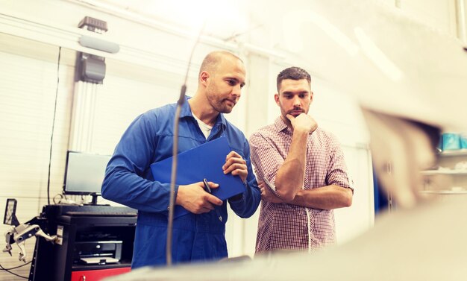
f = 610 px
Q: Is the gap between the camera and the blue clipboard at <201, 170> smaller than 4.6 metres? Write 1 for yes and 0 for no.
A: 1
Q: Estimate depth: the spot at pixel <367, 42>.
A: 1.55 metres
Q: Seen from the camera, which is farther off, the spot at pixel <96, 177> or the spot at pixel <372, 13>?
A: The spot at pixel <96, 177>
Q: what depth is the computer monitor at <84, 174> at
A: 4.34 metres
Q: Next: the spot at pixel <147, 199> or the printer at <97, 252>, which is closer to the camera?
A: The spot at pixel <147, 199>
